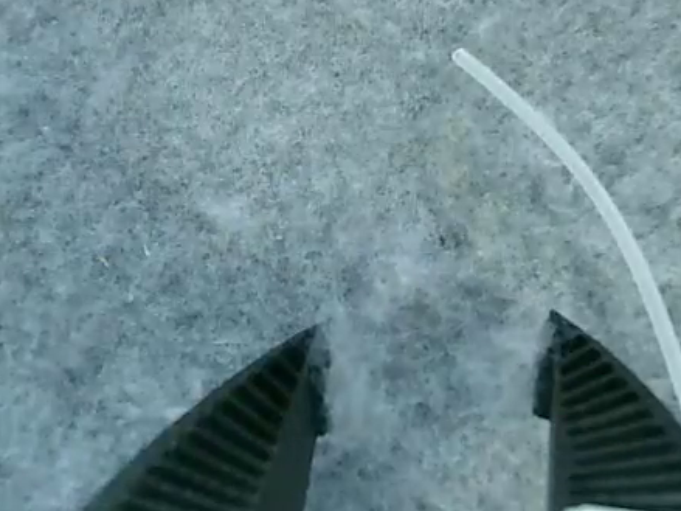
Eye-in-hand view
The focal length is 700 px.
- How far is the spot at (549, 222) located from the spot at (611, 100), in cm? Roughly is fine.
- About 3 cm
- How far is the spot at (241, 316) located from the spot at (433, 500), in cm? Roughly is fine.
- About 5 cm
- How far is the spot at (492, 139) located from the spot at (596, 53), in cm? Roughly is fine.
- About 3 cm
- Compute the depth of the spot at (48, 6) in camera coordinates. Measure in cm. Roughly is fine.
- About 17 cm
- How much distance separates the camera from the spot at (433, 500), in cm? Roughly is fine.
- About 13 cm
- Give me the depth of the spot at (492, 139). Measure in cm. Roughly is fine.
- About 14 cm
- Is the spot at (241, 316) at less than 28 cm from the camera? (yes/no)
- Yes
